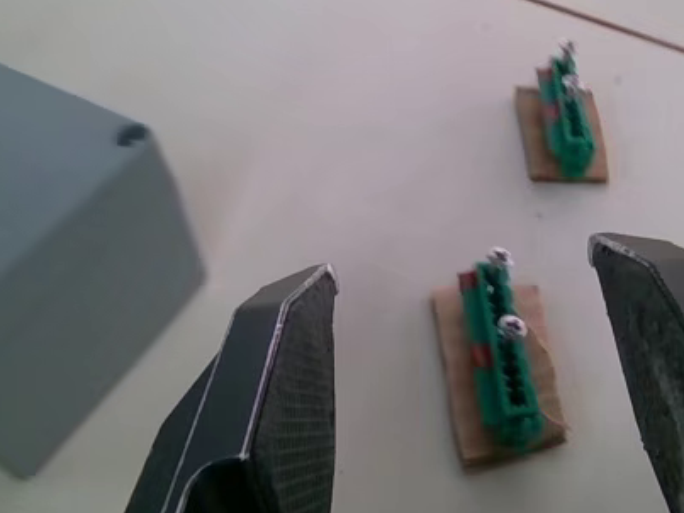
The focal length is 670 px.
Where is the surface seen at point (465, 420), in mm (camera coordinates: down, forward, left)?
(38, 152, -29)

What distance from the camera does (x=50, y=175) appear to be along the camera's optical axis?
13.4 centimetres

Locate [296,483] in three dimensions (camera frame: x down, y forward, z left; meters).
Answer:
(0.024, 0.072, 0.005)

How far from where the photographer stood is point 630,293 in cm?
8.1

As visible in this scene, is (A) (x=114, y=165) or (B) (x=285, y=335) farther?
(A) (x=114, y=165)

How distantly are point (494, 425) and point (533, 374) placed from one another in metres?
0.019

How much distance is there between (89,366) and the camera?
15.7 centimetres

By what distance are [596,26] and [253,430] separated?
23.0 cm

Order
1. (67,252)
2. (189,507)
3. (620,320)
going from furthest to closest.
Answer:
(67,252) → (620,320) → (189,507)

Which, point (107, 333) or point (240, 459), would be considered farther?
point (107, 333)

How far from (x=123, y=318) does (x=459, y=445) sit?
8.3 cm

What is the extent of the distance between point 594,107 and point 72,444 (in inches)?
7.08

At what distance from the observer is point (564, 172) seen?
19.4cm

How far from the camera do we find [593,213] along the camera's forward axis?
0.619ft

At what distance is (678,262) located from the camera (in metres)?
0.074

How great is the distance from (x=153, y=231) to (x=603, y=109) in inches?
5.87

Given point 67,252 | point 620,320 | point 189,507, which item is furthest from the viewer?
point 67,252

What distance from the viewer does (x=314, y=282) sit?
9.1 centimetres

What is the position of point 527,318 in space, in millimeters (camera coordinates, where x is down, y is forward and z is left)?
(16, 165, -47)

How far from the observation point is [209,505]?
0.208 feet

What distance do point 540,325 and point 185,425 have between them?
117mm

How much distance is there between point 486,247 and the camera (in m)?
0.185
